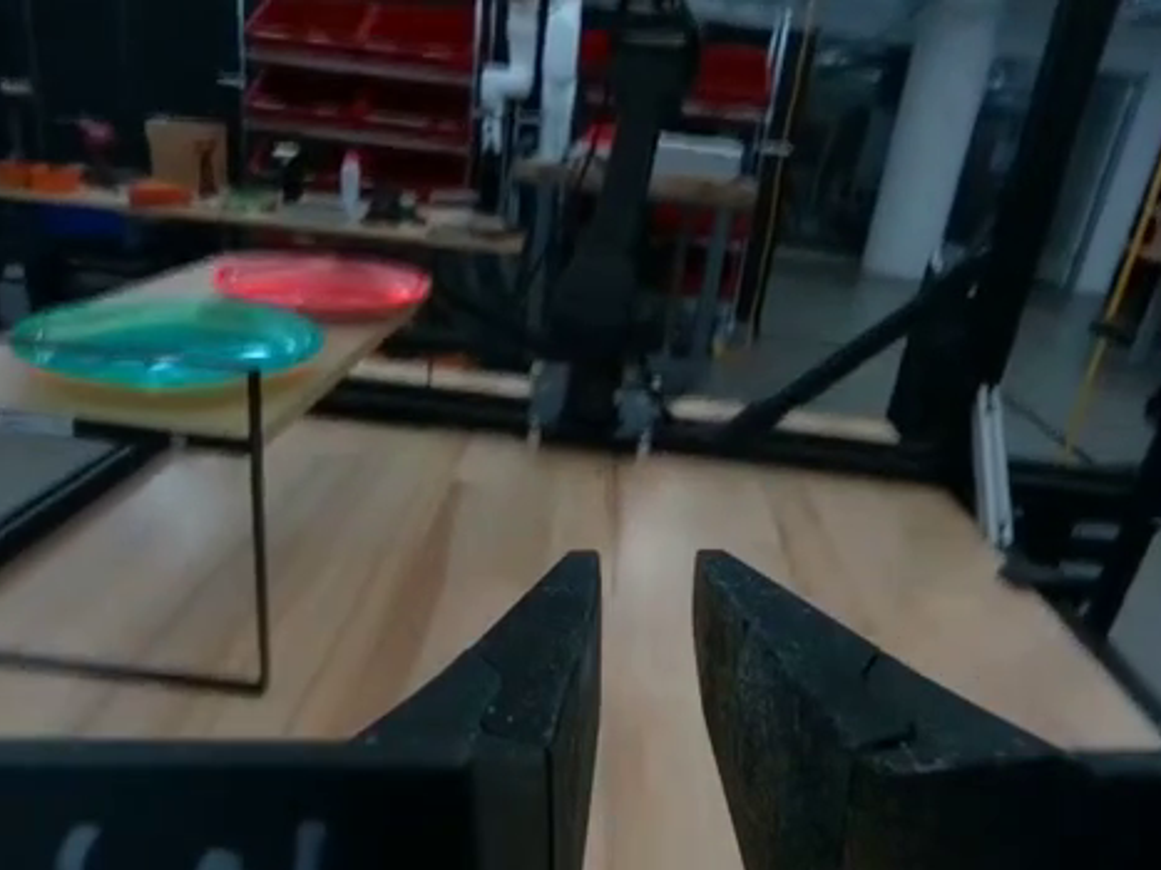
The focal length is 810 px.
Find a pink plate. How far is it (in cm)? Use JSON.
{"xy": [329, 287], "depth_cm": 59.8}
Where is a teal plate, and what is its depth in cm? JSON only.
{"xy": [110, 356], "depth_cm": 39.1}
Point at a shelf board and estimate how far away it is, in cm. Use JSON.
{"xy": [269, 58], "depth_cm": 343.2}
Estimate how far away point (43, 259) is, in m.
2.82
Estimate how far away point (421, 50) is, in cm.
350.6
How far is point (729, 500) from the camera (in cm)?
72.7
